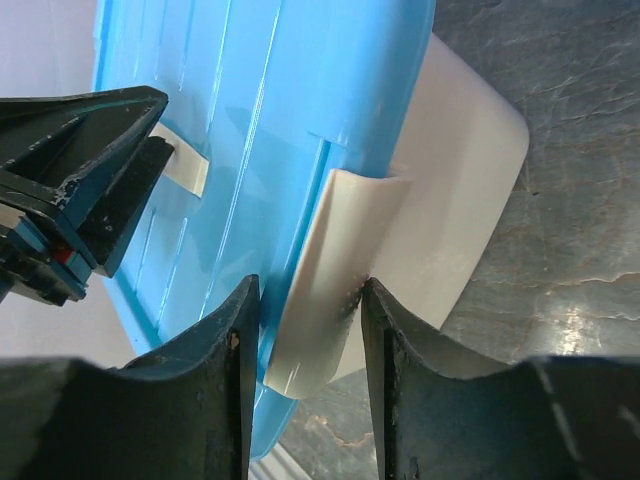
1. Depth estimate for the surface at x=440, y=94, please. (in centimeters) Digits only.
15.7
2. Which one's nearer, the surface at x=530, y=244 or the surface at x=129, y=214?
surface at x=129, y=214
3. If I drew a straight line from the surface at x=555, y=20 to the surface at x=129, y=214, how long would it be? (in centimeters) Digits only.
27.6
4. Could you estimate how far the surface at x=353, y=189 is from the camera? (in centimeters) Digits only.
11.4
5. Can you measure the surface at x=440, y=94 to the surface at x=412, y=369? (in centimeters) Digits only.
12.5
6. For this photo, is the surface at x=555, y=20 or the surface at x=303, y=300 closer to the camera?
surface at x=303, y=300
